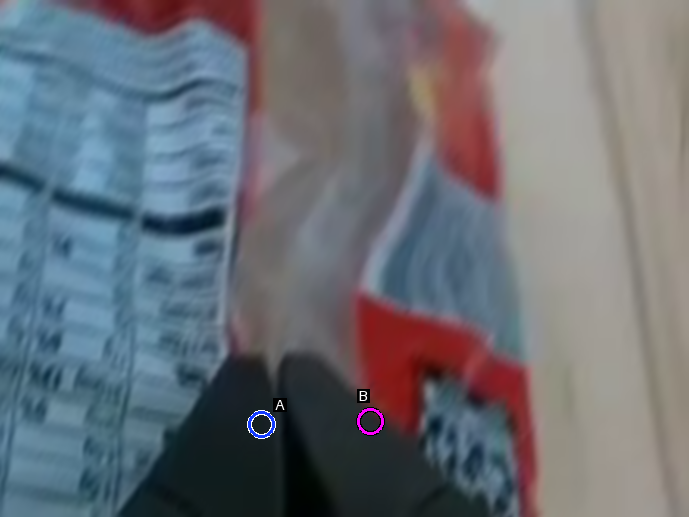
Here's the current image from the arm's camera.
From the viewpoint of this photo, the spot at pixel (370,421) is 9cm away.
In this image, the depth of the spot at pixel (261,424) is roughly 9cm.
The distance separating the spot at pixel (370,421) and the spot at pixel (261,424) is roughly 1cm.
